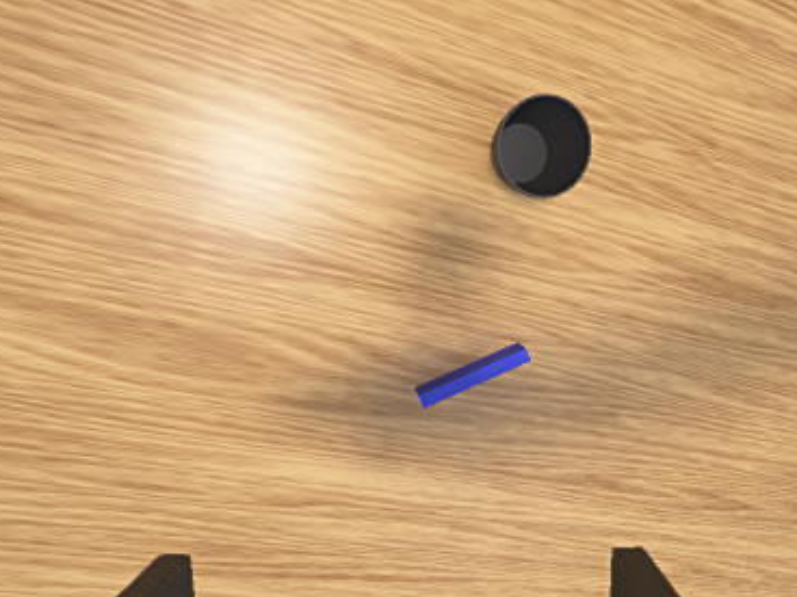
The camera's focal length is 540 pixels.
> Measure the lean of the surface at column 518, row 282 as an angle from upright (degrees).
90
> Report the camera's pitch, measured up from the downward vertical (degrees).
12
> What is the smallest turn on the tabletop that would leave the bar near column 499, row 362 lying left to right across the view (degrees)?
22
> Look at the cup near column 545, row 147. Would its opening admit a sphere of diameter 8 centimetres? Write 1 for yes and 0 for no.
0
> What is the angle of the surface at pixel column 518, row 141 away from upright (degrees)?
90
